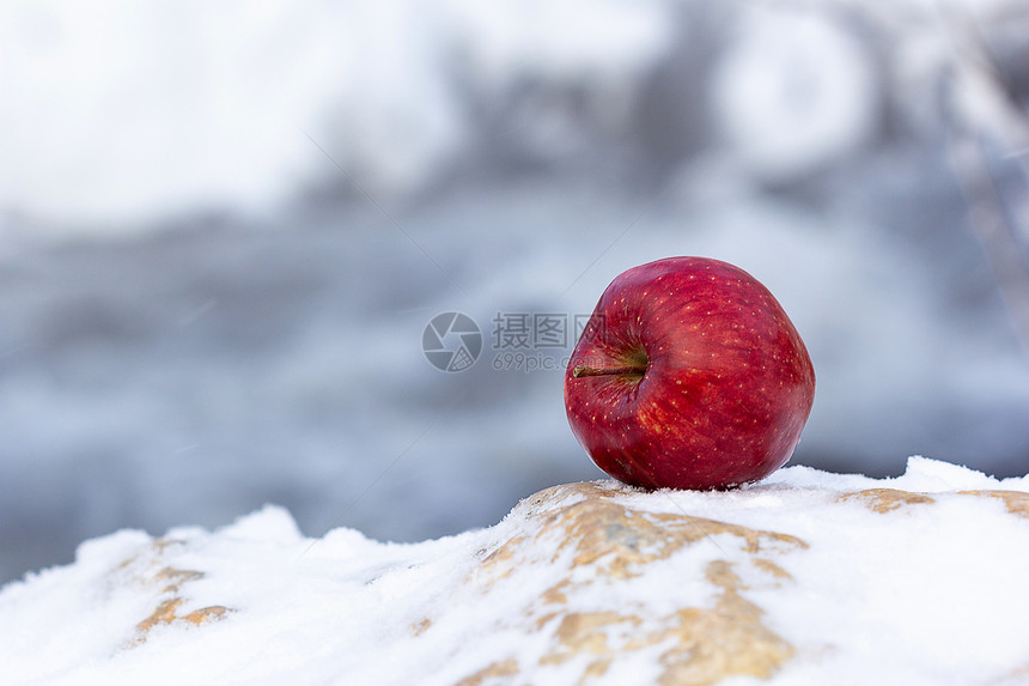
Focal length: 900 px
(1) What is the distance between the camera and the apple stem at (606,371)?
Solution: Maybe 11.4 in.
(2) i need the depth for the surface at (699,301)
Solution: Roughly 10.7 in from the viewpoint.
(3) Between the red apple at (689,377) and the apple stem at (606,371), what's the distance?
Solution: About 1.4 in.
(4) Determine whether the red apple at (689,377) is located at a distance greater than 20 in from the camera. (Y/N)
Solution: N
